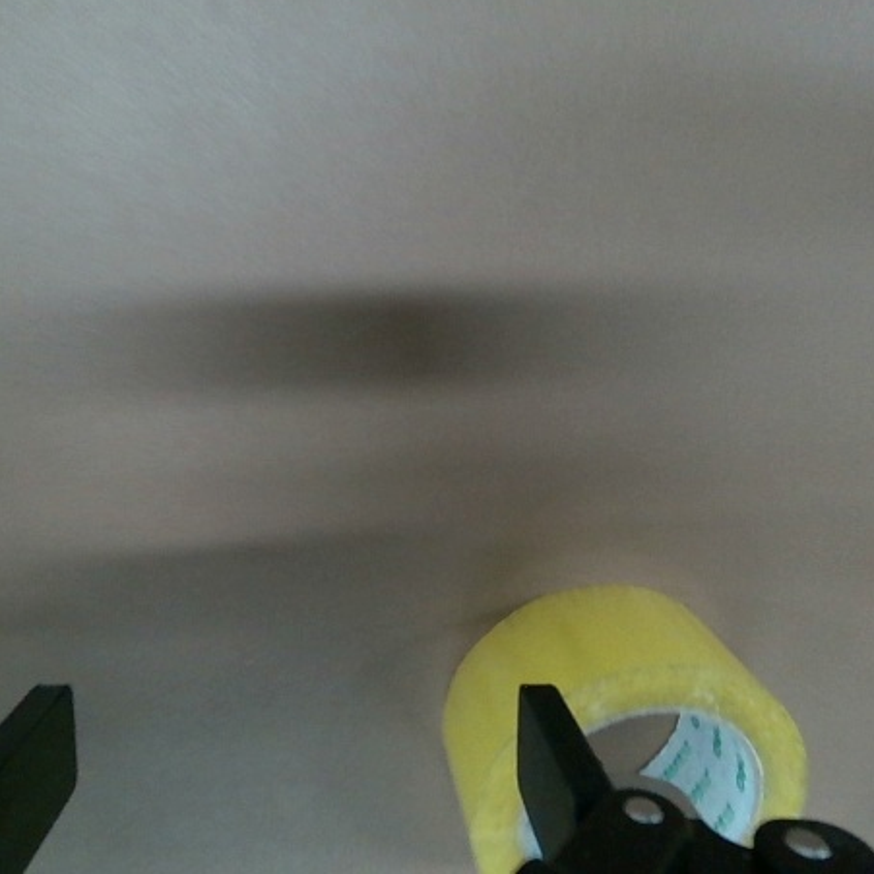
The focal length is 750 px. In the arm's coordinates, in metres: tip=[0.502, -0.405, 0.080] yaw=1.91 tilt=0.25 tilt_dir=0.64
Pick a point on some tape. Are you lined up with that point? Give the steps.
Tape: at (630, 690)
Spot straight below the gripper: (292, 520)
Error right in the image ≈ 0.096 m
Error up in the image ≈ -0.036 m
Image right, in the arm's axes = (cos(yaw), sin(yaw)) = (cos(1.91), sin(1.91)) = (-0.333, 0.943)
Image up, in the arm's axes = (-sin(yaw), cos(yaw)) = (-0.943, -0.333)
Move = error right × image right + error up × image up = 0.096 × (-0.333, 0.943) + (-0.036) × (-0.943, -0.333) = (0.002, 0.103) m
Goal = tip + move = (0.502, -0.405) + (0.002, 0.103) = (0.504, -0.302) m
Distance to move = √(0.002² + 0.103²) = 0.103 m
Lined up (within 0.02 m)? 0.103 ≥ 0.02, so no
